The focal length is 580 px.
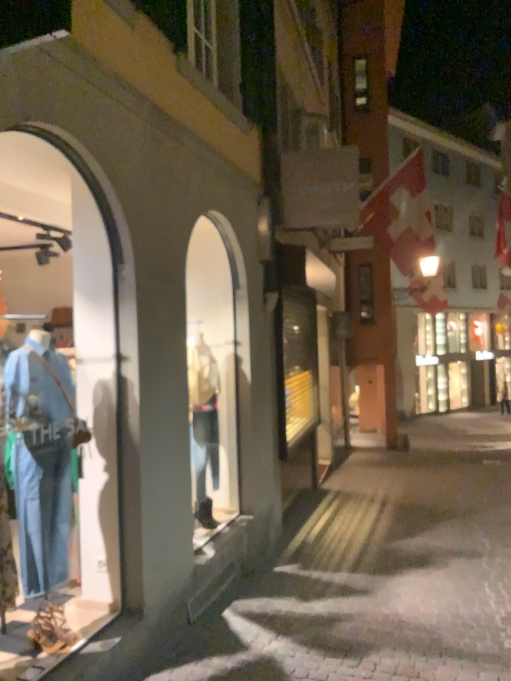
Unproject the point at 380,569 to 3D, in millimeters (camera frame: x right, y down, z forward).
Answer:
(1056, 1977, 4812)

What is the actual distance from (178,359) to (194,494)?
3.64ft

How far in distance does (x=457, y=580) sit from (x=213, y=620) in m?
2.10

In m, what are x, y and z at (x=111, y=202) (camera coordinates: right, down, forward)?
(-0.80, -0.74, 3.24)

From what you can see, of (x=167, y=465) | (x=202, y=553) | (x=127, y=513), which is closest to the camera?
(x=127, y=513)

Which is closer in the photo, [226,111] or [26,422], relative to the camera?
[26,422]

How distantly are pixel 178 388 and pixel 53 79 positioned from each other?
1.88 metres

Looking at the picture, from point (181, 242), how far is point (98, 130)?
1017 mm

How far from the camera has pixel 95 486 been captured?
3.40 metres

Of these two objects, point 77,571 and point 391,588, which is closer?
point 77,571

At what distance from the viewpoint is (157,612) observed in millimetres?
3426

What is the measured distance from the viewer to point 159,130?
3.67 meters

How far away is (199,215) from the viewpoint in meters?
4.38

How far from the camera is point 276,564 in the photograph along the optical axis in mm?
4852

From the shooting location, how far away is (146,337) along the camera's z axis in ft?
11.2

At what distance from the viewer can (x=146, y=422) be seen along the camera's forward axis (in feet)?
11.1

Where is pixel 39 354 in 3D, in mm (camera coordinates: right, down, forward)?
(-1105, 107, 2965)

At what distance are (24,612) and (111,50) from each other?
2.97m

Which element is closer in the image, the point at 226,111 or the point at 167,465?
the point at 167,465

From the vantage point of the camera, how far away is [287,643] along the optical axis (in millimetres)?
3504

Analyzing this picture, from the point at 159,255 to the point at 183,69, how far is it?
149 cm

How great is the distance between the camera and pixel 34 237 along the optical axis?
417 cm

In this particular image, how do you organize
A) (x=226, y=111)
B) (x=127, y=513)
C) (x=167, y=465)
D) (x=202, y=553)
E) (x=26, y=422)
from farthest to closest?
(x=226, y=111), (x=202, y=553), (x=167, y=465), (x=127, y=513), (x=26, y=422)
